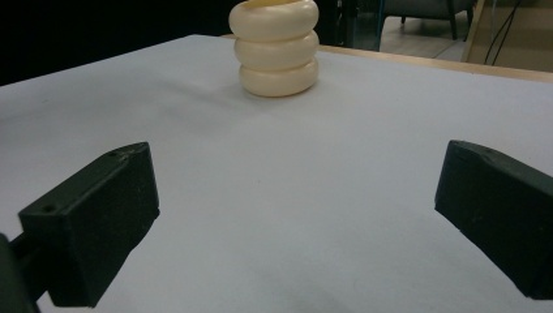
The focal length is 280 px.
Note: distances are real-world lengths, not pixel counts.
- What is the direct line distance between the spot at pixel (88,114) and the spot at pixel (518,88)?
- 0.503m
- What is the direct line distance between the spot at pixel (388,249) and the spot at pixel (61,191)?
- 0.155m
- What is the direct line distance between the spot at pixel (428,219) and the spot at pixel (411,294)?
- 0.053m
